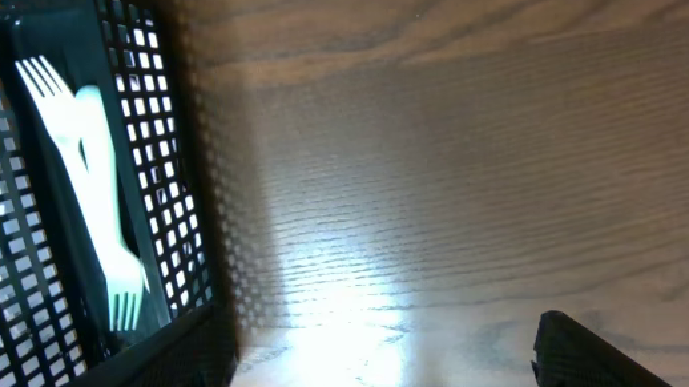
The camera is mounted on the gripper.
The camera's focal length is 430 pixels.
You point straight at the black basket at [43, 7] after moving 20.4 centimetres to the left and 6.1 centimetres up.
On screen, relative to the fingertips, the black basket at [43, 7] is higher.
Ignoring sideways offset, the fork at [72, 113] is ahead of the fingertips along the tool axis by 19.4 centimetres.
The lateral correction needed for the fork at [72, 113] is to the left.
